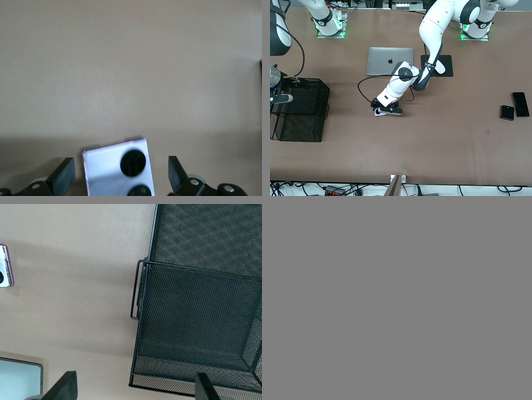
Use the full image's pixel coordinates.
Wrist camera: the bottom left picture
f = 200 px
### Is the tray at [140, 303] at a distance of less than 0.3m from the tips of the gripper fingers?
yes

